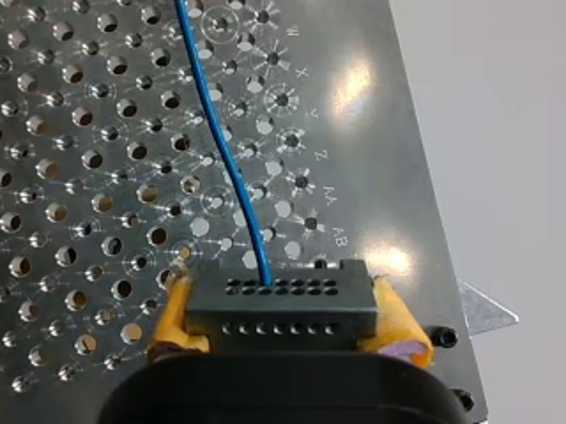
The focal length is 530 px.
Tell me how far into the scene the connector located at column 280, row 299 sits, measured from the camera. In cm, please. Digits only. 11.4
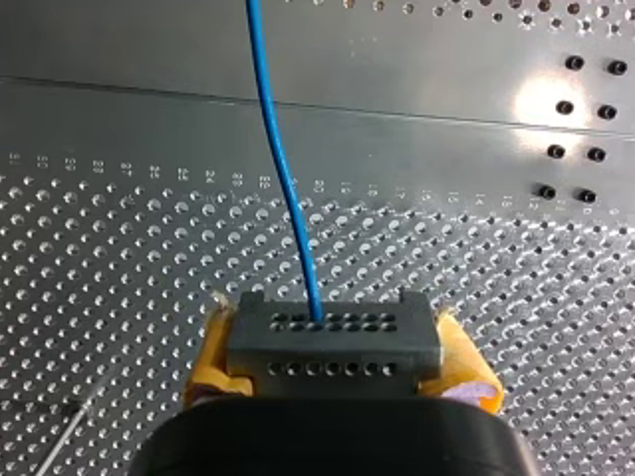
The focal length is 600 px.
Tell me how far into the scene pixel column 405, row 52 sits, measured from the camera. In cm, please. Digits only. 41.2
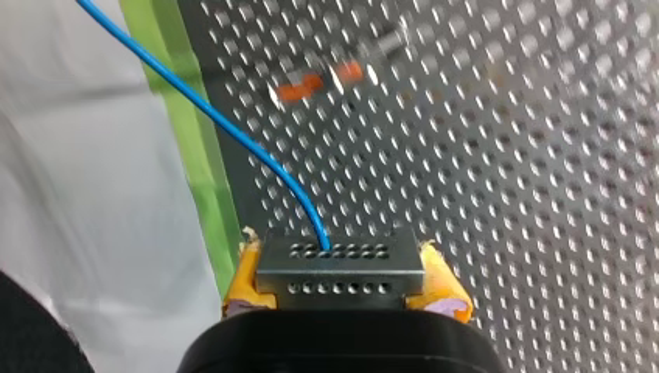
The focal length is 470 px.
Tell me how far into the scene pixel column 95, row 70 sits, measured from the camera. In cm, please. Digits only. 39.6
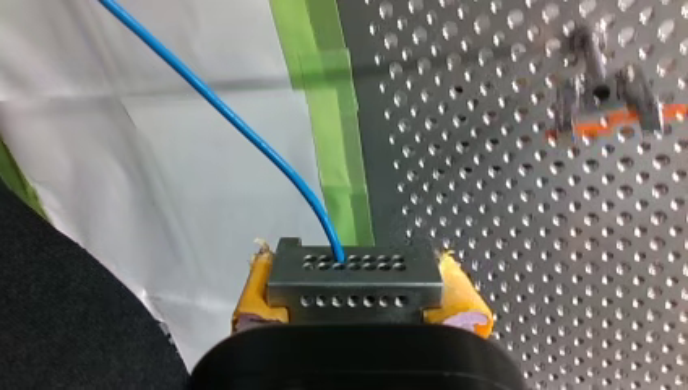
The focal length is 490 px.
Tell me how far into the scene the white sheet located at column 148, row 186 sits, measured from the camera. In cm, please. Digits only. 50.4
